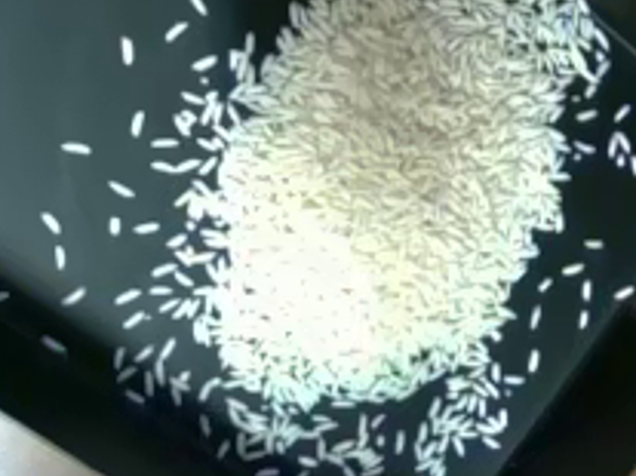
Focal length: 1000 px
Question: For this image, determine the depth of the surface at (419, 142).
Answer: 28.3 centimeters

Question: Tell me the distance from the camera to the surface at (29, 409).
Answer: 25.7 centimeters

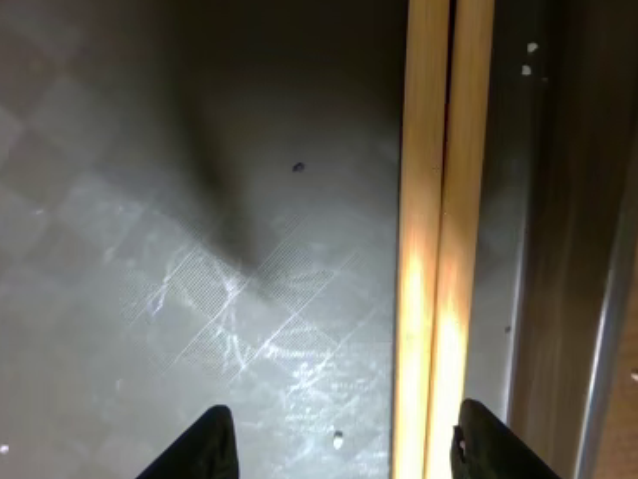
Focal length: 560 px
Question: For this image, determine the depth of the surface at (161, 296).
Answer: 11.7 centimeters

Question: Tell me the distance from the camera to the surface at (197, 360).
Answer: 12.3 centimeters

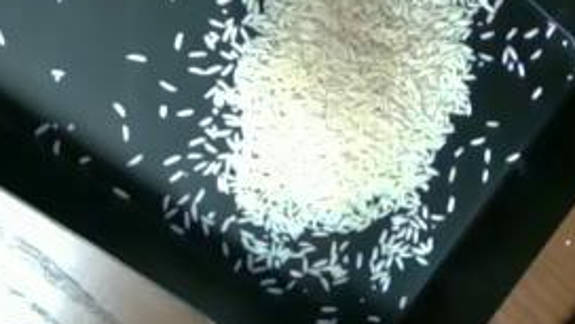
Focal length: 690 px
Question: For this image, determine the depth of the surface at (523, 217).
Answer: 28.7 centimeters

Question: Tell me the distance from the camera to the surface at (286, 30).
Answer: 27.1 centimeters

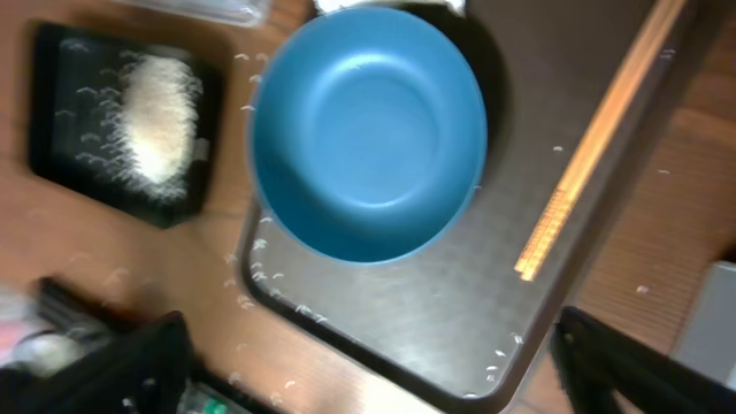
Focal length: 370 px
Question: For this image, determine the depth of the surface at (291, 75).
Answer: 32.1 centimeters

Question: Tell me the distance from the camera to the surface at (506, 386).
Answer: 31.8 centimeters

